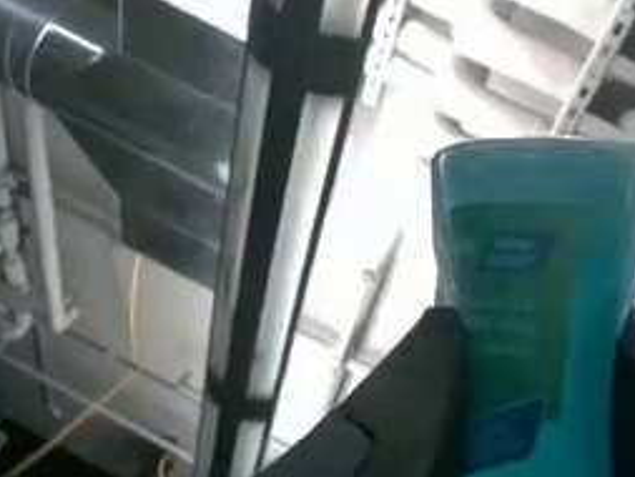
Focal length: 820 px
Operator: Checking: how far is the point at (53, 3) from my camera right now?
Robot: 2.11 metres.
Operator: is the point at (121, 282) more distant from the lens than the point at (16, 415)
Robot: No.
Operator: what is distance of the point at (159, 244) to the camera
Robot: 2.48 metres.
Operator: How far does the point at (422, 106) lie from the point of view of this shot?
Robot: 1.98 metres.
Operator: depth from camera for the point at (141, 470)
Robot: 4.65 metres.
Operator: Give the depth of the point at (350, 332) relative to the camera.
Robot: 3.21 metres.
